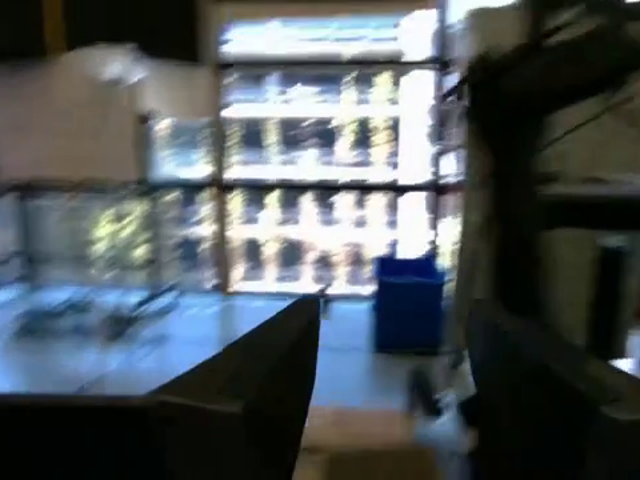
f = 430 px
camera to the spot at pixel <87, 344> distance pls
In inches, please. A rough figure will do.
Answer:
103in
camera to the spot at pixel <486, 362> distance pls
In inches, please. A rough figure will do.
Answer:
4in
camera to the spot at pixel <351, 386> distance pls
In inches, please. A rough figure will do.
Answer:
84in
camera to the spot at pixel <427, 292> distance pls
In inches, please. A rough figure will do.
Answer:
98in
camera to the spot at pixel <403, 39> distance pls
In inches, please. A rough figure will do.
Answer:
108in
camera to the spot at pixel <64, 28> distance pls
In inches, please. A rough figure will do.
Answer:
107in
